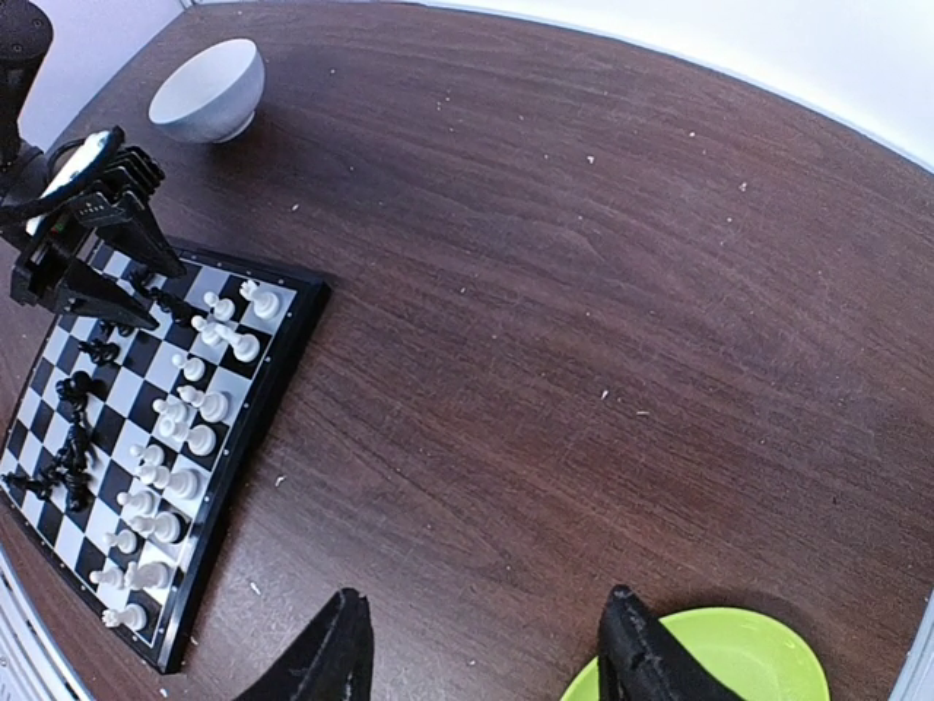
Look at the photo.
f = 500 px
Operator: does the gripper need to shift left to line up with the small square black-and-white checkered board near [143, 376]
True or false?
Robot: True
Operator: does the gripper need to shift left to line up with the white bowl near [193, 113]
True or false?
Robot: True
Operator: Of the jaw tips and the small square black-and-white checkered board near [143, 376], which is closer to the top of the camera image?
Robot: The small square black-and-white checkered board near [143, 376]
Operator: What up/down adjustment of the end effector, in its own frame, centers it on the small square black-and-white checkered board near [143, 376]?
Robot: 53 mm down
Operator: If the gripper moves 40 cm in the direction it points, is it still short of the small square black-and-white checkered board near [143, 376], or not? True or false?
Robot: False
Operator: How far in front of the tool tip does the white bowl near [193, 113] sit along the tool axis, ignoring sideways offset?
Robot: 329 mm
